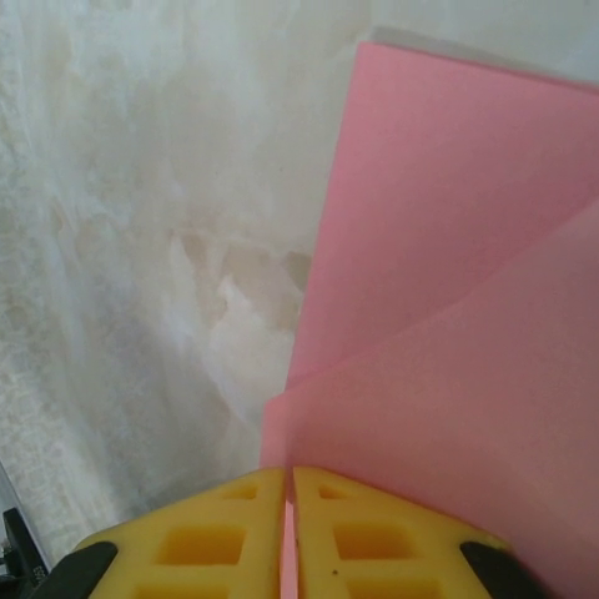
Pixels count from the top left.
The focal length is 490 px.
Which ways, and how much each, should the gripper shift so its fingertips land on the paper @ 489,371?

2 centimeters right; 4 centimeters up; 2 centimeters back.

